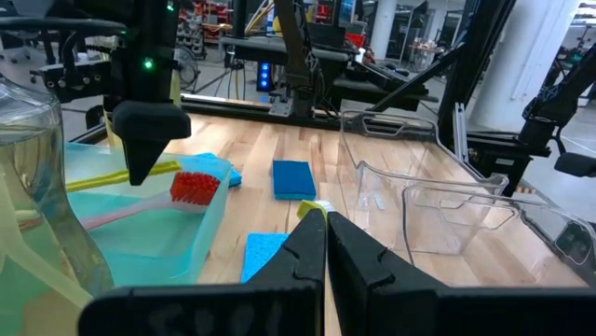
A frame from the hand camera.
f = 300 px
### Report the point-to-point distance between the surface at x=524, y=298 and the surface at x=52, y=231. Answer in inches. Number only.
8.1

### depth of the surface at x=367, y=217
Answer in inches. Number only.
18.6

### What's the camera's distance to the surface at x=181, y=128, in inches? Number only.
10.8

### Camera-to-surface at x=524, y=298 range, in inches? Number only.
1.4

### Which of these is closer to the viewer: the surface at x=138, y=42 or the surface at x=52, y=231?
surface at x=52, y=231

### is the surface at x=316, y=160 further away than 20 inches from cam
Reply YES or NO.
YES

